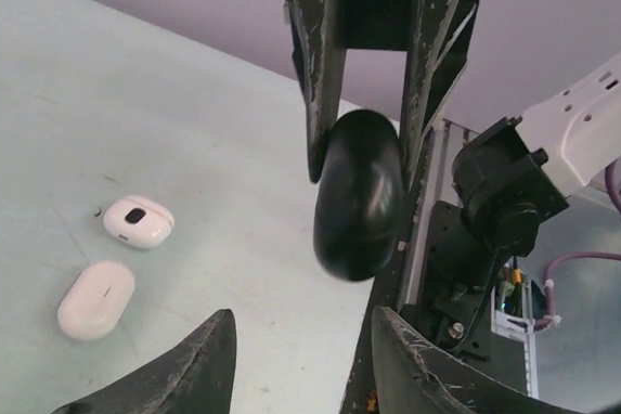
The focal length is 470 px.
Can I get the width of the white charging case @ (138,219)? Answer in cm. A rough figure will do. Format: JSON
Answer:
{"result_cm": 5}
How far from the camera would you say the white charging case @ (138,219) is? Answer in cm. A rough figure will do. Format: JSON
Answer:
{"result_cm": 38}
